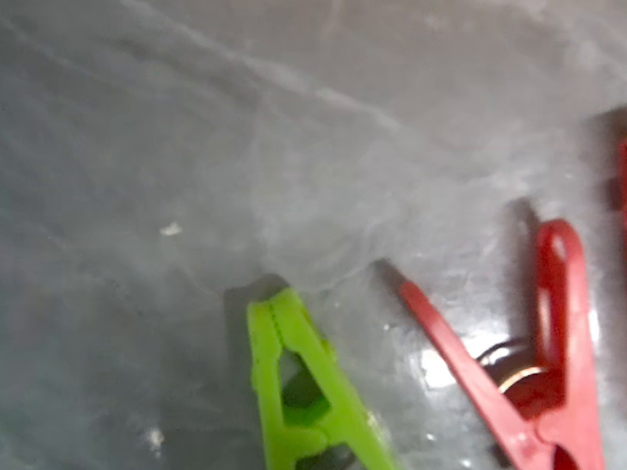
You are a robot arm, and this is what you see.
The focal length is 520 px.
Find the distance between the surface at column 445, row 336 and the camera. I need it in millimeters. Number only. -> 89
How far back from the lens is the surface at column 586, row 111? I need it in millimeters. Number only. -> 93
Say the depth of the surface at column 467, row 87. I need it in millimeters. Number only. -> 92
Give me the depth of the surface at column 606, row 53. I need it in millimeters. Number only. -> 92
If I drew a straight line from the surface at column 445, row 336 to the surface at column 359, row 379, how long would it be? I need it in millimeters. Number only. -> 20
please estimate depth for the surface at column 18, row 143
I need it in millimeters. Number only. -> 92
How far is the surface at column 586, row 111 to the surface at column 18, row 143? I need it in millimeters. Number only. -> 102
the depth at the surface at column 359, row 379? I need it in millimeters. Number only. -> 99
